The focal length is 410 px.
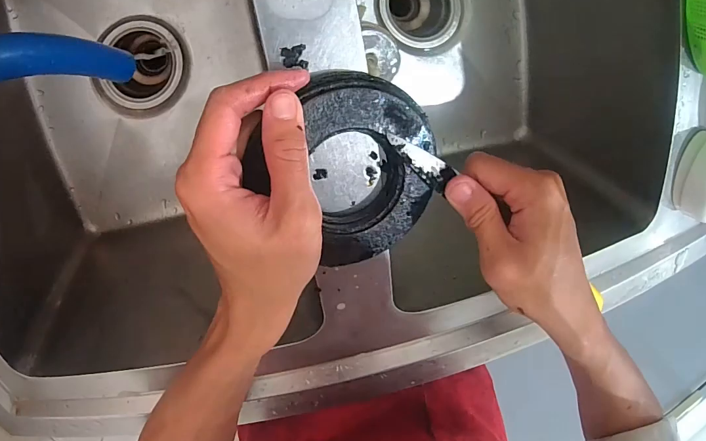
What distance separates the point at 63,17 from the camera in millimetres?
346

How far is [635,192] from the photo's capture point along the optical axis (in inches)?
14.44

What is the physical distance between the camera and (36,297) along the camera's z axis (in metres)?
0.331

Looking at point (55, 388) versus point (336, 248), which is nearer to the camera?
point (336, 248)

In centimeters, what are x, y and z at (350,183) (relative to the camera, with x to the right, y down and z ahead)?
(-0.1, -2.2, 24.0)

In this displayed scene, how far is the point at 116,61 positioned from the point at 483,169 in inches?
8.68

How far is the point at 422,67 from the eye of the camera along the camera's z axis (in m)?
0.877

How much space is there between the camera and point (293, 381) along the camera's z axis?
31.0 centimetres

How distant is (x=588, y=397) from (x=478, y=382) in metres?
0.214

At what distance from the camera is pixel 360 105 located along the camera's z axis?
0.202 meters

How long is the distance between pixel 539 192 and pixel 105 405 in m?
0.390

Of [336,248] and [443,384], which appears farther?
[443,384]

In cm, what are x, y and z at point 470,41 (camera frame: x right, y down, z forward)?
(16.0, -23.2, 47.8)

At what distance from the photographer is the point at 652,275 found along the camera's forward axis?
0.368 meters

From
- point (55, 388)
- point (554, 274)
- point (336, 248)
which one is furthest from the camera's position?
point (55, 388)

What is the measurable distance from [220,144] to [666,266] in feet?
1.605

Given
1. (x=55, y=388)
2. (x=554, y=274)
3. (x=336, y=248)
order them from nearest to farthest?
(x=554, y=274), (x=336, y=248), (x=55, y=388)

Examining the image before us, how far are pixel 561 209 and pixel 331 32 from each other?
0.519 feet

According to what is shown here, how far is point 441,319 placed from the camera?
12.48 inches

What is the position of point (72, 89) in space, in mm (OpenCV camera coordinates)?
(-333, -161, 385)

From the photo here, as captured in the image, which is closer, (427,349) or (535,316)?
(535,316)

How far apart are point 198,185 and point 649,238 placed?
0.432m

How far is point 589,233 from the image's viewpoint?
1.154 feet
